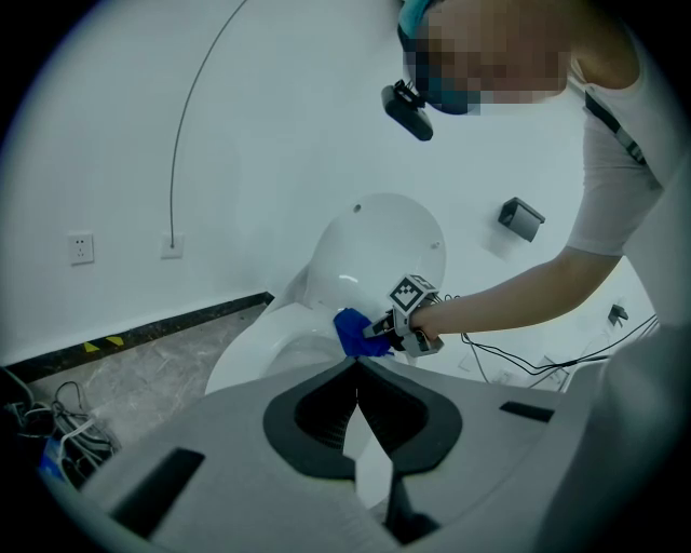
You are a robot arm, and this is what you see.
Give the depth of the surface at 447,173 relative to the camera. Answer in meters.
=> Roughly 0.606 meters
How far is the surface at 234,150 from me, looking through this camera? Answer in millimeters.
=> Roughly 471 millimeters
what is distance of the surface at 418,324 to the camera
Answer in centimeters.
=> Roughly 29.3 centimeters
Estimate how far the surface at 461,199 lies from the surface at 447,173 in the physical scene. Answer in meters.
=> Roughly 0.136 meters
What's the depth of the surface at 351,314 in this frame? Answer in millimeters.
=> Roughly 420 millimeters
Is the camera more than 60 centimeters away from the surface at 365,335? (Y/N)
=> N
